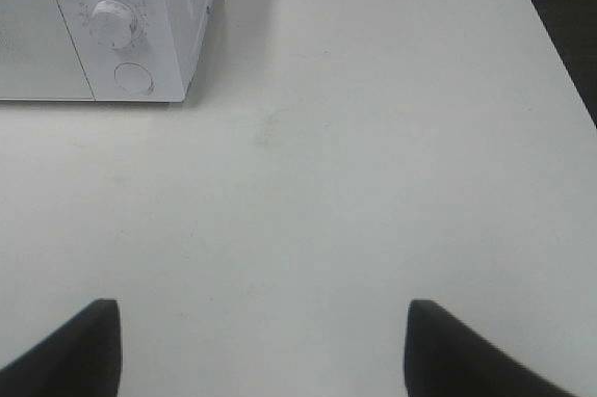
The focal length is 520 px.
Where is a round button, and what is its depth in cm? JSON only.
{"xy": [133, 77], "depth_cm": 50.2}
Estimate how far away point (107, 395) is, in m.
0.109
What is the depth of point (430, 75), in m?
0.561
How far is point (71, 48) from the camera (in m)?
0.481
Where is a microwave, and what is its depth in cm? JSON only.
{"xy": [80, 35], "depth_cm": 47.0}
